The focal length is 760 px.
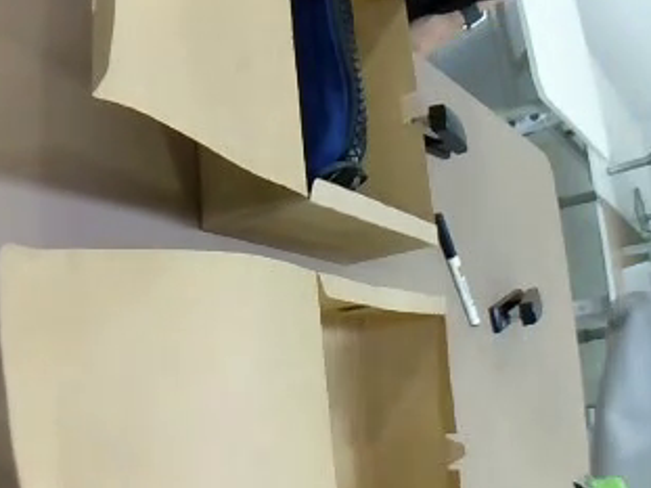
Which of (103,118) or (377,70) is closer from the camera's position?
(103,118)

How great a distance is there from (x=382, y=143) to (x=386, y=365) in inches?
7.43

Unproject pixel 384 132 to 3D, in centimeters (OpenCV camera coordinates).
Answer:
(5.0, -9.6, 64.7)

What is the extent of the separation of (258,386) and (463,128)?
626 mm

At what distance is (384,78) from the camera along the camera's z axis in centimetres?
65.6

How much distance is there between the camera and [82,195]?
0.417 metres

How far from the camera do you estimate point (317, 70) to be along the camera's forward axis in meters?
0.521

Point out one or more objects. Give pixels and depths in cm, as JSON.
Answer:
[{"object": "navy pouch", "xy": [323, 65], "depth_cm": 52.0}]

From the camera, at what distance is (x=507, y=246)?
3.206 ft

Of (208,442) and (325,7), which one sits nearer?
(208,442)

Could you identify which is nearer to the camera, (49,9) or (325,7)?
(49,9)

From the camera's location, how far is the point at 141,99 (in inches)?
12.72

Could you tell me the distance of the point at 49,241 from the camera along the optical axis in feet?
1.286

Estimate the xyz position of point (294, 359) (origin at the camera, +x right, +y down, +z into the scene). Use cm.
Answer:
(-1.7, 6.3, 41.1)

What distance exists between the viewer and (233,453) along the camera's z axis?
1.156 feet

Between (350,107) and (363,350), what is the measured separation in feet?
0.714

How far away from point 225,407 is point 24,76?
8.44 inches

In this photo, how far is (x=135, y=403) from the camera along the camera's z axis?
31.7 cm
